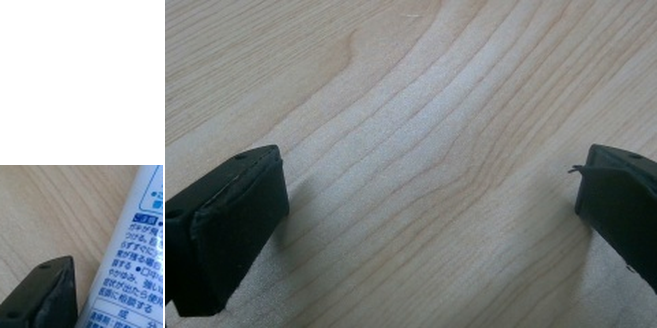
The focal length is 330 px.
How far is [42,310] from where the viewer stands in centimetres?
6.9

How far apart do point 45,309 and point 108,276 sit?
0.024 m

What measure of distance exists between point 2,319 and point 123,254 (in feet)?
0.122

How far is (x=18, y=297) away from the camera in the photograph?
0.073 metres

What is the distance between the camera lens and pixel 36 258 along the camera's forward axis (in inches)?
4.63

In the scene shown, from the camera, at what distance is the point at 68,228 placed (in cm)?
11.7

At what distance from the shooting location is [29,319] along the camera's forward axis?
6.5cm

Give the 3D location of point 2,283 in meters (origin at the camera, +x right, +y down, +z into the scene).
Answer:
(-0.026, 0.013, 0.119)

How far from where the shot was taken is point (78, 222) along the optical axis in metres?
0.116

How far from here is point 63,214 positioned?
0.388ft

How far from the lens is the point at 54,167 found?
4.82 inches

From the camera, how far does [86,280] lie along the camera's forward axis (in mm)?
112

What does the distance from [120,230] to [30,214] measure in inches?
1.56

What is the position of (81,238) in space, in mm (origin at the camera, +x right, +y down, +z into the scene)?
(0, -3, 115)

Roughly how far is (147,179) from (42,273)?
4.1cm

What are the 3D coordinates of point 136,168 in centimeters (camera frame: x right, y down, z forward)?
(2.0, -2.8, 11.5)
